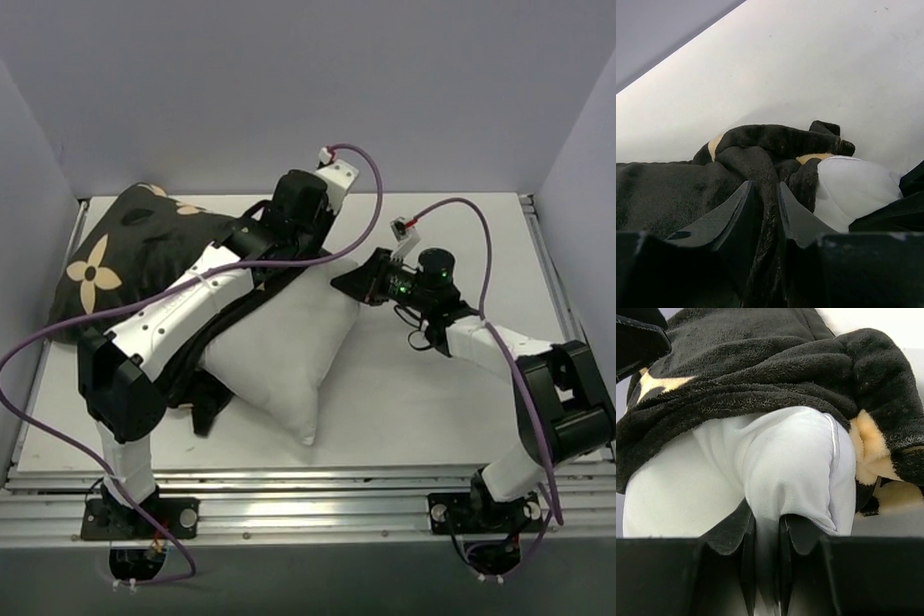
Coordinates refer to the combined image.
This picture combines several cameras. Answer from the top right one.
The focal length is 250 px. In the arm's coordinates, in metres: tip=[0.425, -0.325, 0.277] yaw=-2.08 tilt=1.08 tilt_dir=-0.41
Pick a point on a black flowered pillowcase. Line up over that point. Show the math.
Black flowered pillowcase: pixel (647, 192)
Spot straight below the gripper: (803, 197)
Offset right in the picture ≈ -0.138 m
Offset up in the picture ≈ -0.001 m
Picture right, in the arm's axes = (cos(yaw), sin(yaw)) = (cos(-2.08), sin(-2.08)) = (-0.487, -0.873)
Picture up, in the arm's axes = (-sin(yaw), cos(yaw)) = (0.873, -0.487)
Move = offset right × picture right + offset up × picture up = -0.138 × (-0.487, -0.873) + (-0.001) × (0.873, -0.487) = (0.066, 0.121) m
Goal = tip + move = (0.425, -0.325) + (0.066, 0.121) = (0.491, -0.204) m
Distance to move = √(0.066² + 0.121²) = 0.138 m
Already lined up (within 0.02 m)? 0.138 ≥ 0.02, so no
